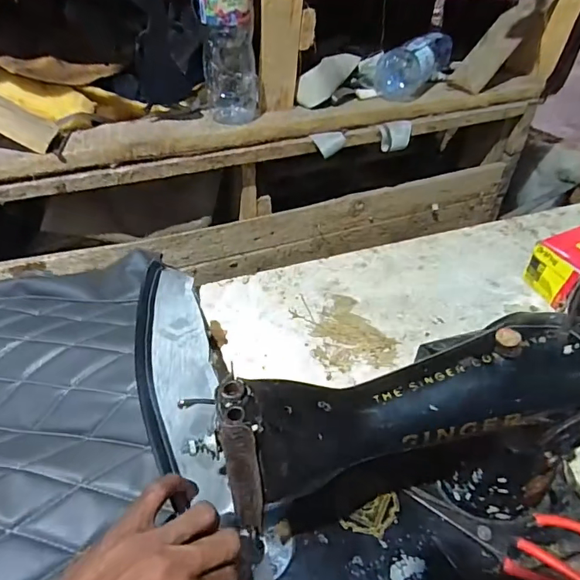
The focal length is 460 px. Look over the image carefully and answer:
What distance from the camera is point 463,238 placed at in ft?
2.29

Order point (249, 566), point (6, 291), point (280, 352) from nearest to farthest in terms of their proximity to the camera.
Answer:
1. point (249, 566)
2. point (280, 352)
3. point (6, 291)

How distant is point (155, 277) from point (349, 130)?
0.35 meters

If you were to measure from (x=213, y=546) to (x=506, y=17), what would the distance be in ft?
2.75

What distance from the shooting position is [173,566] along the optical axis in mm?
288

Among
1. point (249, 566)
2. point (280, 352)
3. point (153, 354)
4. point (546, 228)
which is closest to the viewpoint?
point (249, 566)

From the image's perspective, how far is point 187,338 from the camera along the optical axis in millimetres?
492

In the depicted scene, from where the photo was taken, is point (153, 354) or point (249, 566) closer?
point (249, 566)

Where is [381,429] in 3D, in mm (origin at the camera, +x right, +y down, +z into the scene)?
(57, 86, 284)

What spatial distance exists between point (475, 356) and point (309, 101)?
19.33 inches

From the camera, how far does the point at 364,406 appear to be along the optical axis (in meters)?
0.29

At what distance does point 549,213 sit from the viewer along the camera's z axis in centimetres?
73.6

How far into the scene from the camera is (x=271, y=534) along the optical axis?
1.272ft

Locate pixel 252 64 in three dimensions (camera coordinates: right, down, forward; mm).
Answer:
(-48, -293, 604)

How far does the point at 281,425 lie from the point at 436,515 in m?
0.23

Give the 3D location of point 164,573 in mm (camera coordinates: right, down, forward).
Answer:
(-78, 176, 286)

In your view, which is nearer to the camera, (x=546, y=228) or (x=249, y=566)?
(x=249, y=566)

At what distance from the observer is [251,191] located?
0.69 meters

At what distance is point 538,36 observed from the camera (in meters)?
0.75

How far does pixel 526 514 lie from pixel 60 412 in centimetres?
44.3

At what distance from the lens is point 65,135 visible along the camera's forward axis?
0.59 meters

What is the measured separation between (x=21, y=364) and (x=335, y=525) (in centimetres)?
35.9
